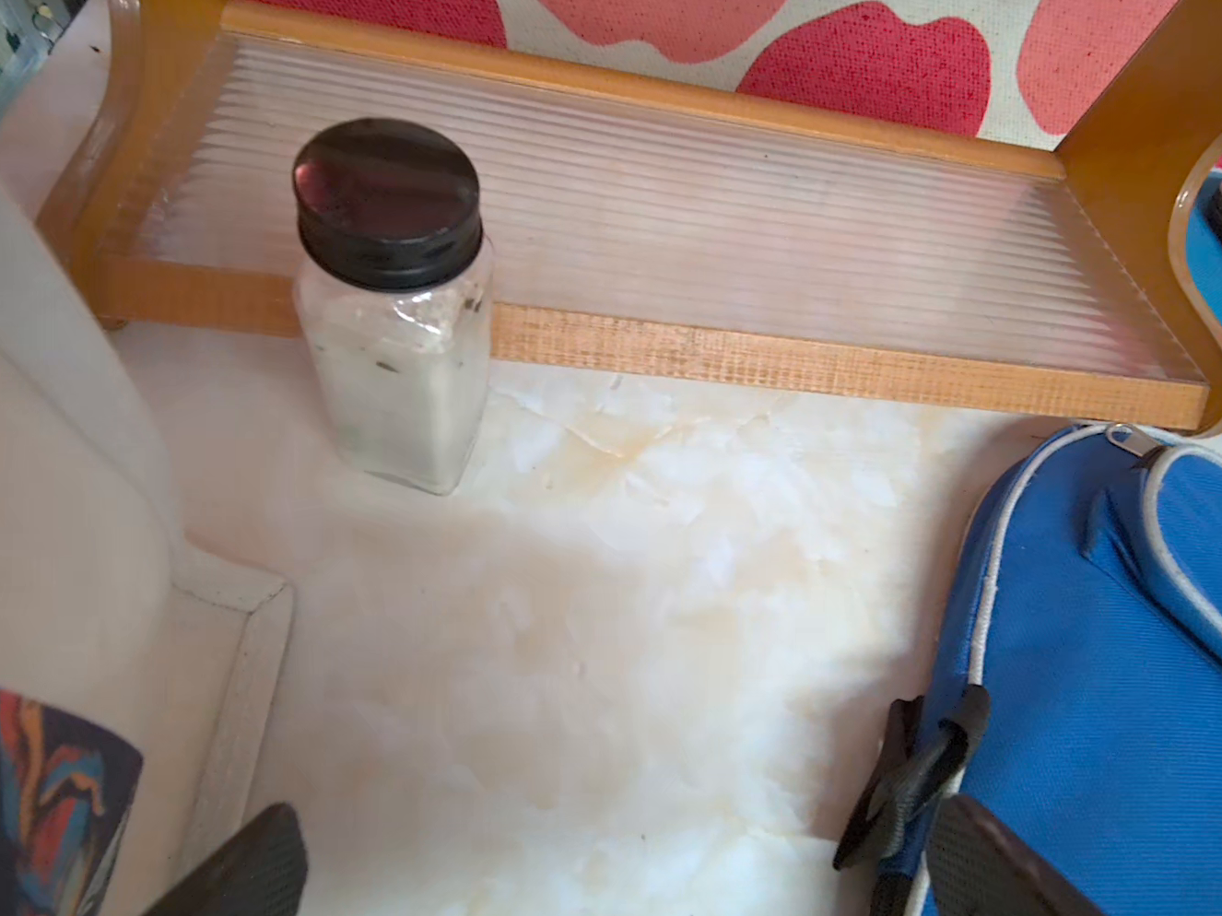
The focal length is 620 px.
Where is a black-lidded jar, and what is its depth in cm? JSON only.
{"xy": [393, 302], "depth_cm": 14.7}
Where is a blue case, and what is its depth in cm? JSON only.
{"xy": [1218, 751], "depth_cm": 18.6}
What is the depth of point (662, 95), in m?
0.331
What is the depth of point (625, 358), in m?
0.242
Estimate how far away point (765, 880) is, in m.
0.183
